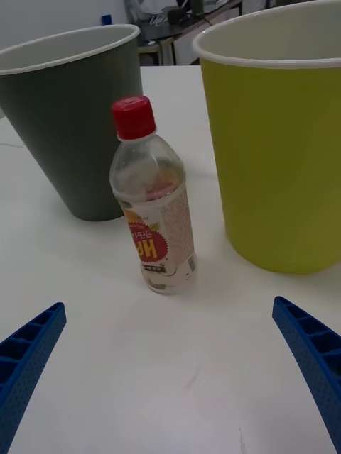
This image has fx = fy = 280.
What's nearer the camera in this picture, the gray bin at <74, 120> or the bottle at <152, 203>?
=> bottle
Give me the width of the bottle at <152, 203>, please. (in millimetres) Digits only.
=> 60
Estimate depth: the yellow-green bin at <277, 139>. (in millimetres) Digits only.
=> 199
